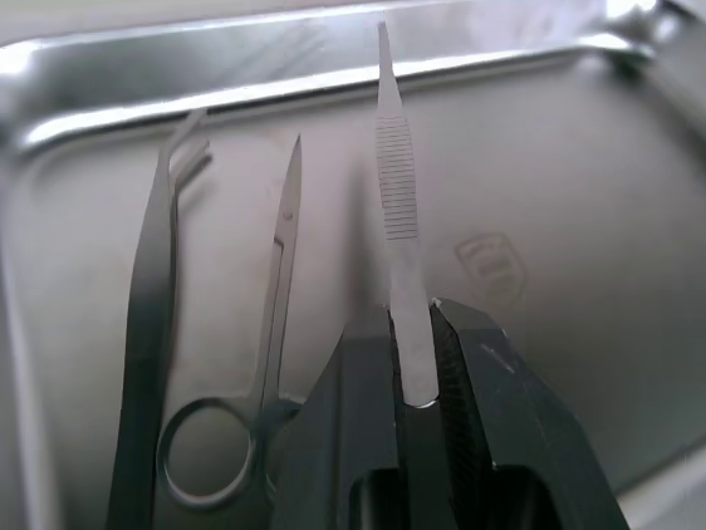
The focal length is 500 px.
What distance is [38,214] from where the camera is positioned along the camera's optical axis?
0.477ft

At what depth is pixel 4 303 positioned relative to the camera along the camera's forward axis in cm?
12.6

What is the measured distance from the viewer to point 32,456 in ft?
0.357

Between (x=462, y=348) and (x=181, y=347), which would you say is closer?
(x=462, y=348)

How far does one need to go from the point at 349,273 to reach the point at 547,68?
14.3 cm

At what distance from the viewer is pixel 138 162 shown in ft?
0.525

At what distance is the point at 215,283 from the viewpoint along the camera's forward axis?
145 millimetres

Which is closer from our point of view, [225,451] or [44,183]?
[225,451]

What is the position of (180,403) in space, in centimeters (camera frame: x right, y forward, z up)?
(-4.3, 12.3, -3.4)

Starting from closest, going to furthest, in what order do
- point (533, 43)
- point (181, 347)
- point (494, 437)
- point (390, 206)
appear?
point (494, 437), point (390, 206), point (181, 347), point (533, 43)

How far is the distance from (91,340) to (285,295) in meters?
0.052

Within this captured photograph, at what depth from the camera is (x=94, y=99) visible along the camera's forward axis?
162 millimetres

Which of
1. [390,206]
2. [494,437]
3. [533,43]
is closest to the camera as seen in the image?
[494,437]

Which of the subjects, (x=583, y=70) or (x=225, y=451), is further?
(x=583, y=70)

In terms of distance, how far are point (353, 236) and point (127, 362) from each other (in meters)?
0.075

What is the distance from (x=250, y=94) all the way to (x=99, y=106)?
4.9 cm

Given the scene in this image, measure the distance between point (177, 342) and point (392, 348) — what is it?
7.7 cm

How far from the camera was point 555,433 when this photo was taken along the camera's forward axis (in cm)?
6.2

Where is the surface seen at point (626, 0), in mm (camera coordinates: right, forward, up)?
(124, 219, 120)

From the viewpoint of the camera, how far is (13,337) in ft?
0.402

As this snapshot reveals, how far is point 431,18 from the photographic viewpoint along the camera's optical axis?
194 millimetres

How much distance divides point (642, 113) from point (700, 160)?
3.1 cm

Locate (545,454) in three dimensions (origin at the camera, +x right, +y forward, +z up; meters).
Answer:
(0.024, 0.060, -0.023)
